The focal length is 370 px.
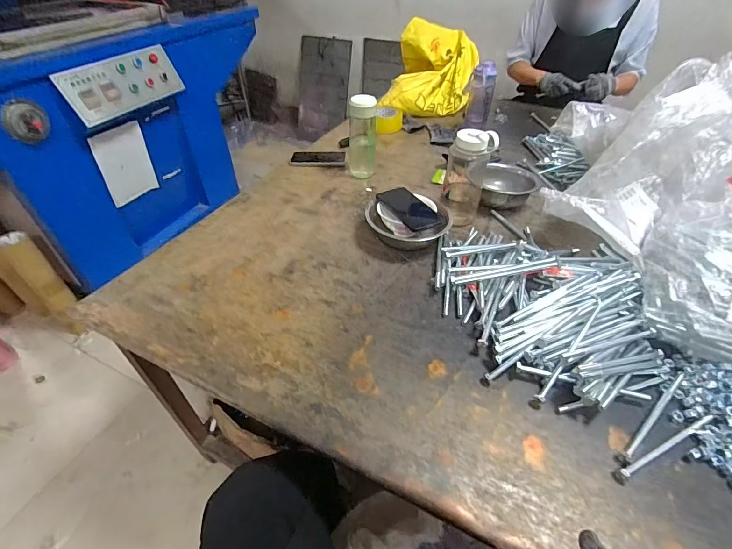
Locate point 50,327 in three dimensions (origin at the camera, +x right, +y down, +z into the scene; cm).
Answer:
(-128.5, 22.0, 151.4)

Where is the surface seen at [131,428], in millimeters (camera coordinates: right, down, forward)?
(-783, 518, 1231)

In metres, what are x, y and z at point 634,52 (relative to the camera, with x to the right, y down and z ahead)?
(1.079, -0.888, 1.490)

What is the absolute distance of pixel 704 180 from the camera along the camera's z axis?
0.733m

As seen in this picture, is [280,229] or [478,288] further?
[280,229]

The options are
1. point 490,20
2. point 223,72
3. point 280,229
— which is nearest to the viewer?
point 280,229

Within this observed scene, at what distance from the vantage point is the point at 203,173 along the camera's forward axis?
1889mm

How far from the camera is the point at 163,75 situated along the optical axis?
1.483 meters

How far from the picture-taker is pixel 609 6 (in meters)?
1.365

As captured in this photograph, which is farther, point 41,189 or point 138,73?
point 138,73

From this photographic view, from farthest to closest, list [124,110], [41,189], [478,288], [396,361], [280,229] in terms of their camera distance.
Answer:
1. [124,110]
2. [41,189]
3. [280,229]
4. [478,288]
5. [396,361]

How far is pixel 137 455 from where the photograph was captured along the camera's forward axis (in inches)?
45.83

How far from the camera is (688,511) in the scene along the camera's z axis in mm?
434

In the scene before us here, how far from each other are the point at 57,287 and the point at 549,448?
5.659 ft

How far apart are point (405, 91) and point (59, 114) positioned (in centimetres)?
116.8

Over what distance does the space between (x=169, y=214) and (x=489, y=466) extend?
181.3cm

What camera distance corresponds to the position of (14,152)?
115.3cm

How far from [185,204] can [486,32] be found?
196.1 centimetres

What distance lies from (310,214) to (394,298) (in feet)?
1.097

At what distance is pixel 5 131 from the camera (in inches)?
44.09

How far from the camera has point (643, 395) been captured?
533 millimetres

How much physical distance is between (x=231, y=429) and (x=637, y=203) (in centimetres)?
111.0
